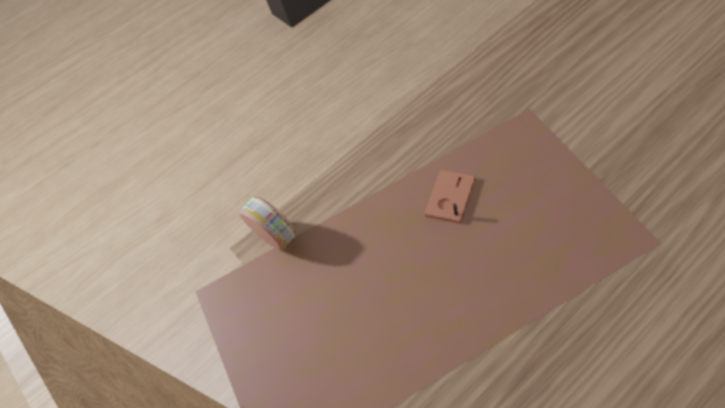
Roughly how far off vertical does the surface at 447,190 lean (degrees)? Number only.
90

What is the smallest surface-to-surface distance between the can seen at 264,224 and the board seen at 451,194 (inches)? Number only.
7.7

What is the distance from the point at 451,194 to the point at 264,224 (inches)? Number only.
11.0

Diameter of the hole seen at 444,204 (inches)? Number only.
0.8

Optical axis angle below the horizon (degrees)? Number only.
54

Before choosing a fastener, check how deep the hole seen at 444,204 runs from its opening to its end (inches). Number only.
0.2

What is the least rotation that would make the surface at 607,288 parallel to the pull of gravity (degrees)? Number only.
90

